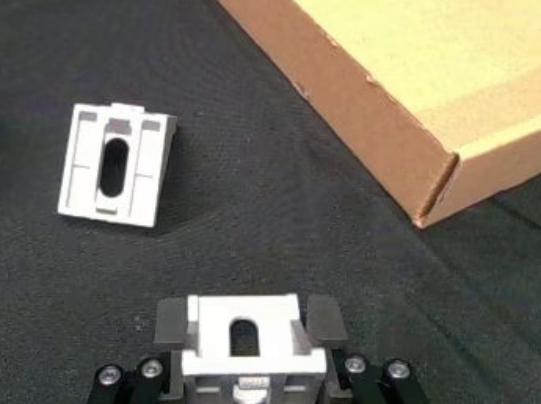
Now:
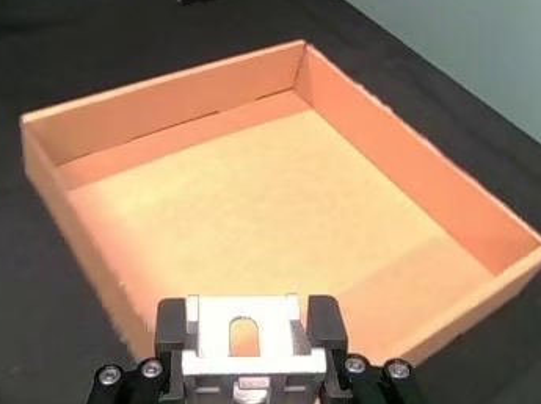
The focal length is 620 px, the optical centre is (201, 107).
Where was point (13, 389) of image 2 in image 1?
[199, 130]
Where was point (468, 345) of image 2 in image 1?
out of view
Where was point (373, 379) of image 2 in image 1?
on the gripper
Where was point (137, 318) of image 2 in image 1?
[330, 57]
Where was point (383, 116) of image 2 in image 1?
out of view
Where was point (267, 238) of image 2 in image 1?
[435, 27]
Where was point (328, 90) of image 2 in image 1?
out of view
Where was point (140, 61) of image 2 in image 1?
out of view
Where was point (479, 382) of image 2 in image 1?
out of view
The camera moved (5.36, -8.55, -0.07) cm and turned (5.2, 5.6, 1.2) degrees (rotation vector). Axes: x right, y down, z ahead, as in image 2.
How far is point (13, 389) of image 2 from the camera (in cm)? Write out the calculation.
In image 1: (199, 130)
Lens distortion: small
Without the rotation = (199, 130) rotated by (-5.2, -5.6, -1.2) degrees = (139, 188)
Disparity in y = 188 - 389 = -201 px
Pixels from centre = 188 - 107 = 81 px
Depth = (focal length · move down - pixels from centre · move ahead) / disparity = (620 · (-8.55) - 81 · (-0.07)) / (-201) = (-5301 - (-5.67)) / (-201) = -5295.33 / (-201) = 26.3 cm
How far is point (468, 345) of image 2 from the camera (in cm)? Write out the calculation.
In image 1: out of view, so can't triangulate
Estimated depth ≈ 30.5 cm
